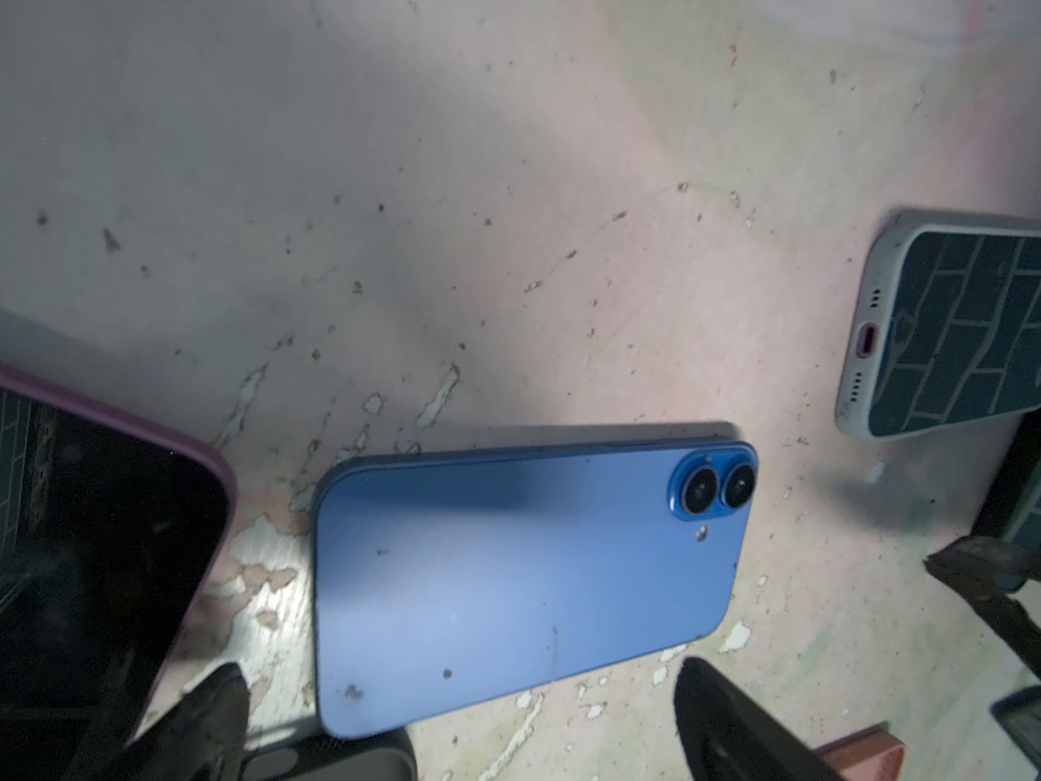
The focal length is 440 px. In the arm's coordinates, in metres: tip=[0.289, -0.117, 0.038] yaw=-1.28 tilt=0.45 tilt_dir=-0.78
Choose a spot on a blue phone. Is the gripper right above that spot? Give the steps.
Blue phone: at (507, 571)
Spot straight below the gripper: (418, 612)
Gap right in the image ≈ 0.026 m
Gap up in the image ≈ 0.006 m
Image right, in the arm's axes = (cos(yaw), sin(yaw)) = (cos(-1.28), sin(-1.28)) = (0.287, -0.958)
Image up, in the arm's axes = (-sin(yaw), cos(yaw)) = (0.958, 0.287)
Move = gap right × image right + gap up × image up = 0.026 × (0.287, -0.958) + 0.006 × (0.958, 0.287) = (0.013, -0.023) m
Target = tip + move = (0.289, -0.117) + (0.013, -0.023) = (0.302, -0.140) m
Length of the move = √(0.013² + (-0.023)²) = 0.026 m
Lined up (within 0.02 m)? 0.026 ≥ 0.02, so no
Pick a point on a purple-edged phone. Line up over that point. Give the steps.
Purple-edged phone: at (39, 513)
Spot straight below the gripper: (418, 612)
Gap right in the image ≈ -0.070 m
Gap up in the image ≈ 0.040 m
Image right, in the arm's axes = (cos(yaw), sin(yaw)) = (cos(-1.28), sin(-1.28)) = (0.287, -0.958)
Image up, in the arm's axes = (-sin(yaw), cos(yaw)) = (0.958, 0.287)
Move = gap right × image right + gap up × image up = -0.070 × (0.287, -0.958) + 0.040 × (0.958, 0.287) = (0.018, 0.079) m
Target = tip + move = (0.289, -0.117) + (0.018, 0.079) = (0.307, -0.038) m
Length of the move = √(0.018² + 0.079²) = 0.081 m
Already lined up (within 0.02 m)? 0.081 ≥ 0.02, so no
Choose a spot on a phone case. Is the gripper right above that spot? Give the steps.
Phone case: at (971, 294)
Spot straight below the gripper: (418, 612)
Gap right in the image ≈ 0.221 m
Gap up in the image ≈ 0.076 m
Image right, in the arm's axes = (cos(yaw), sin(yaw)) = (cos(-1.28), sin(-1.28)) = (0.287, -0.958)
Image up, in the arm's axes = (-sin(yaw), cos(yaw)) = (0.958, 0.287)
Move = gap right × image right + gap up × image up = 0.221 × (0.287, -0.958) + 0.076 × (0.958, 0.287) = (0.136, -0.190) m
Target = tip + move = (0.289, -0.117) + (0.136, -0.190) = (0.425, -0.307) m
Length of the move = √(0.136² + (-0.190)²) = 0.234 m
Lined up (within 0.02 m)? 0.234 ≥ 0.02, so no
